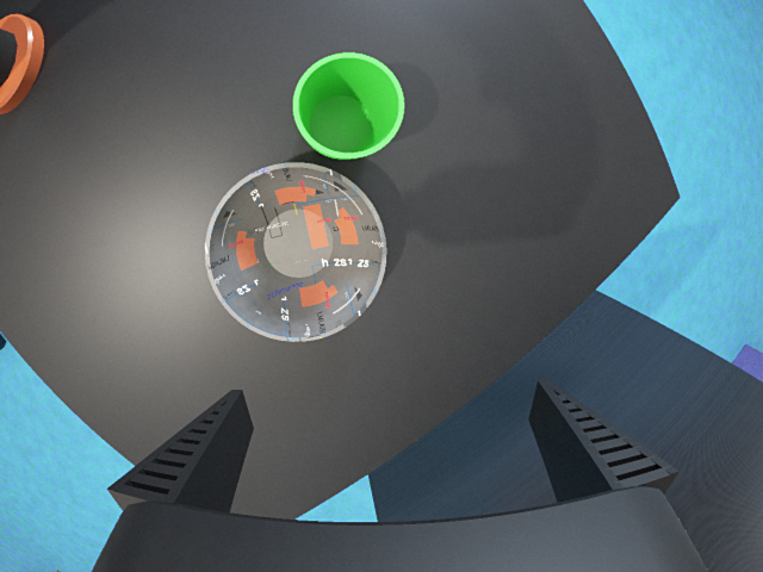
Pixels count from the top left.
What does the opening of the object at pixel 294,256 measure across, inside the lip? About 108 mm.
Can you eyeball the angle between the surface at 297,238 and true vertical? About 90°.
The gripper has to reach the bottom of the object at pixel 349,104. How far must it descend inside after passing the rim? About 79 mm.
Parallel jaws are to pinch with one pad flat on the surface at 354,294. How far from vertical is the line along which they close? About 61°.
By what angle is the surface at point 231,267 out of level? About 56°.
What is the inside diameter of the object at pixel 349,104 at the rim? About 49 mm.
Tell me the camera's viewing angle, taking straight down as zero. About 20°.
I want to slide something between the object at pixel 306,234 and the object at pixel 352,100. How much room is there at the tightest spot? About 7 mm.
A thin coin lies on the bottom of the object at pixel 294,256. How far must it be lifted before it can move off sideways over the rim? About 42 mm.
